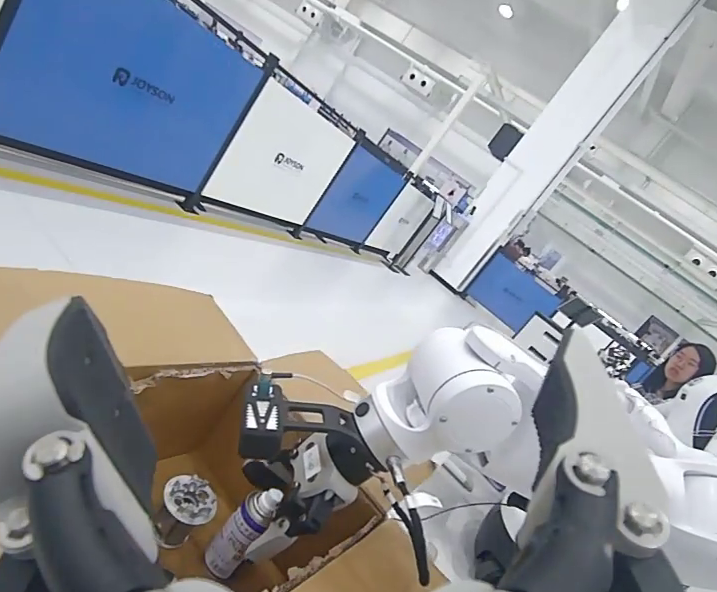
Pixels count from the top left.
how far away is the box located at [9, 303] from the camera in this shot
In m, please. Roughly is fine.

0.4 m

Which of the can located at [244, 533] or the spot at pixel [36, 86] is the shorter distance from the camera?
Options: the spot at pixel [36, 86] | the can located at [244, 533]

the can located at [244, 533]

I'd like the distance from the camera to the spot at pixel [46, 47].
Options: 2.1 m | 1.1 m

2.1 m

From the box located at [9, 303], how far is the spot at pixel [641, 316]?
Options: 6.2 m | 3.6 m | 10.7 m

10.7 m

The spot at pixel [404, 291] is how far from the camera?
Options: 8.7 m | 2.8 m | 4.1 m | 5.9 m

5.9 m

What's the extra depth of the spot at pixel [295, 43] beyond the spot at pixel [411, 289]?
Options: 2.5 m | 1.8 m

2.5 m

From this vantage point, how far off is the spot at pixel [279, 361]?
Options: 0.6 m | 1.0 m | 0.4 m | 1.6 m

0.6 m

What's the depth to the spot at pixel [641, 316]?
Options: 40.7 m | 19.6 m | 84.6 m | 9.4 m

9.4 m

